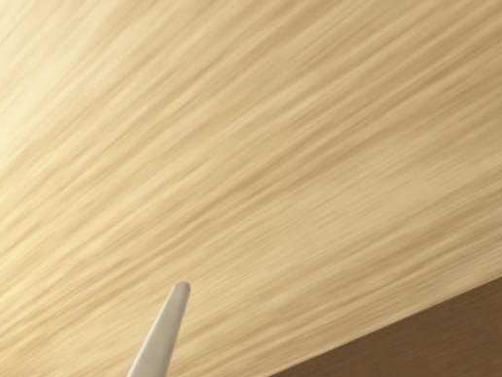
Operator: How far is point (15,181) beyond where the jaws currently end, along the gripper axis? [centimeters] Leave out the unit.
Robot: 19.4
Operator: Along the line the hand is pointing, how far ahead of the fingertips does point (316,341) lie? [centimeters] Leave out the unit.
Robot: 18.0
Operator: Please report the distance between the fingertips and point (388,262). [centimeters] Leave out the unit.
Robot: 24.6
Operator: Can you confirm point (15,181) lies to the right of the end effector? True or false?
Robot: false
